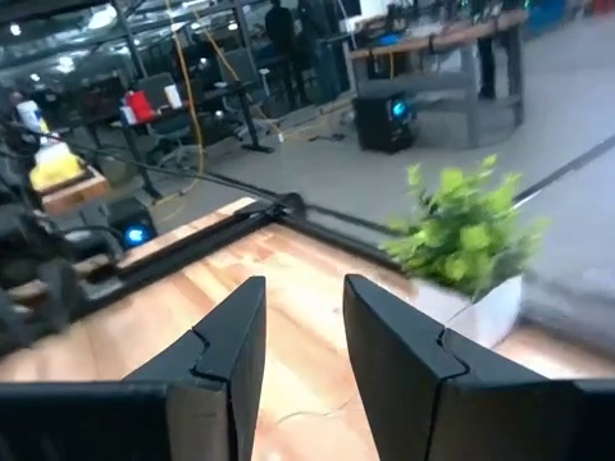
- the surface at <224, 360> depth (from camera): 0.2 feet
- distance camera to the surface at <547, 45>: 18.6 feet
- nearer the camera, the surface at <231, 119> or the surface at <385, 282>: The surface at <385, 282>
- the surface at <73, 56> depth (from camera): 13.4 feet
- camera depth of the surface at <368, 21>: 12.1 feet
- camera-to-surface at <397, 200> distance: 8.9 feet
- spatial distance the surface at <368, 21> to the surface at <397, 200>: 6.3 feet
